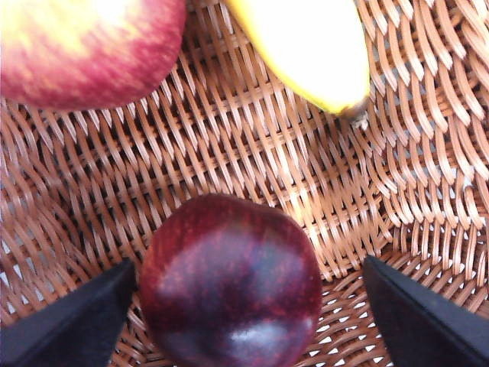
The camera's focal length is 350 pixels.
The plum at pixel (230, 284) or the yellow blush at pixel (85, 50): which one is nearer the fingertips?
plum
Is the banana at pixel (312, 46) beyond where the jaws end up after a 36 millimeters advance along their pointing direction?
nope
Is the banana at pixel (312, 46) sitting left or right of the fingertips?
right
